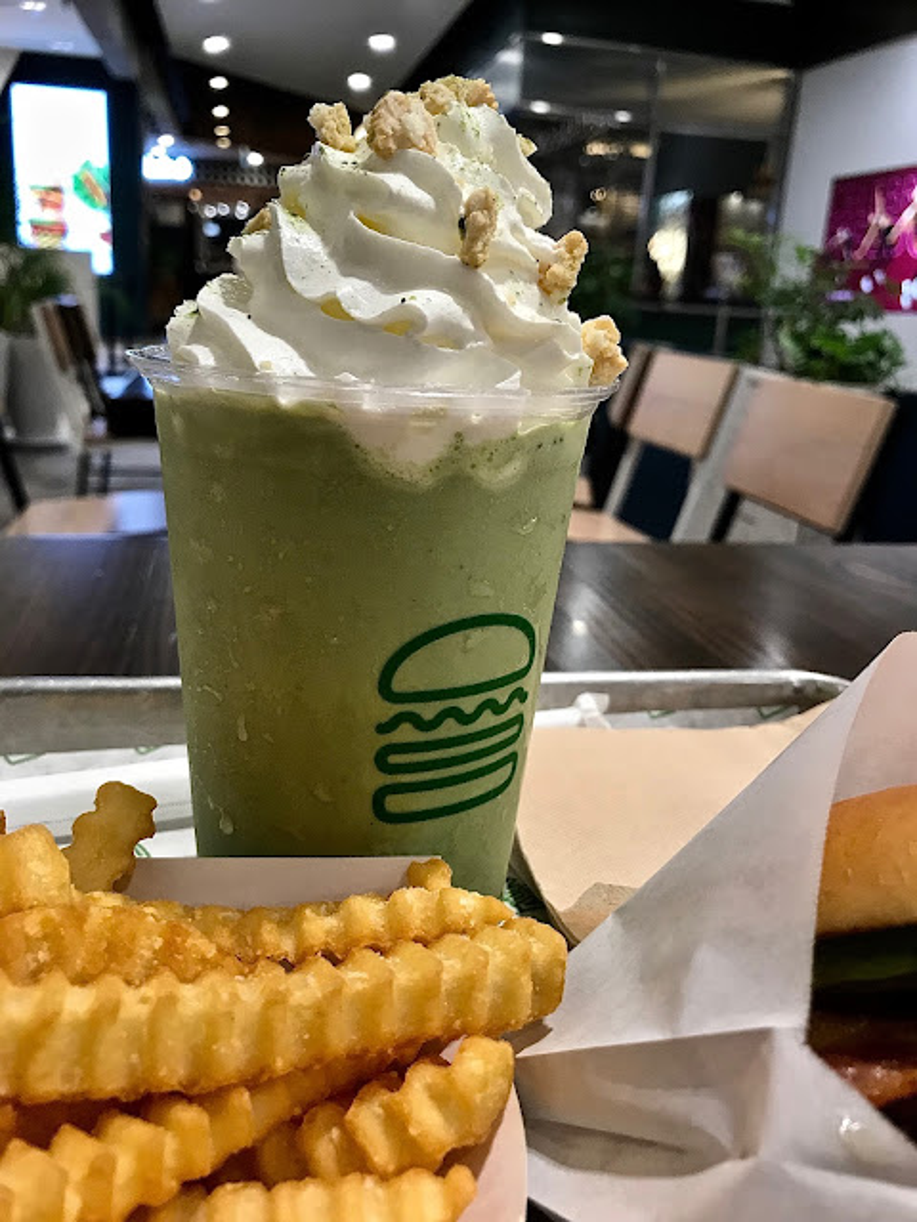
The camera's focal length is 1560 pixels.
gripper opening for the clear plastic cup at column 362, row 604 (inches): 3.8
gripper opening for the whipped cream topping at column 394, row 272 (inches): 3.1
